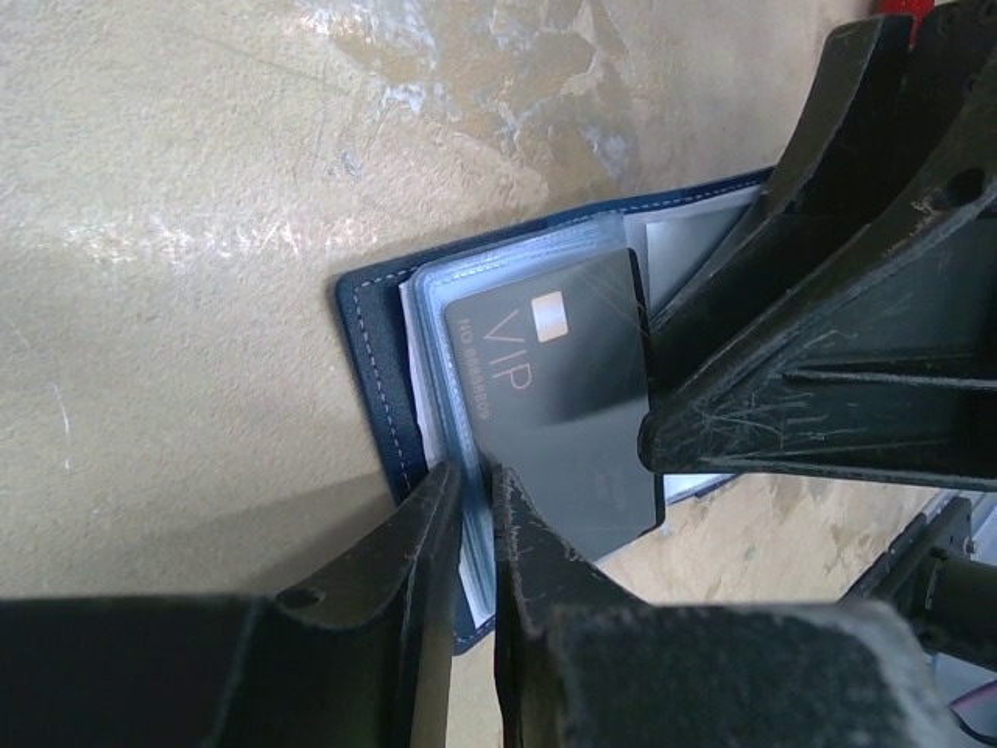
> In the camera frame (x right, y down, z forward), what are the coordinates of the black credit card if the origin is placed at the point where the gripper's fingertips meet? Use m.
(0.018, -0.033, 0.001)
